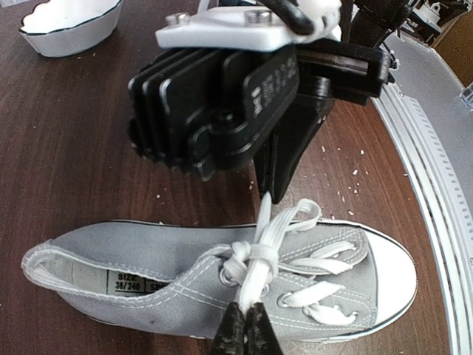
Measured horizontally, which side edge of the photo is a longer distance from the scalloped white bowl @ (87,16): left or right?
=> right
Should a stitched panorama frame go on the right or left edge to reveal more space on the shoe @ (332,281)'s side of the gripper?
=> right
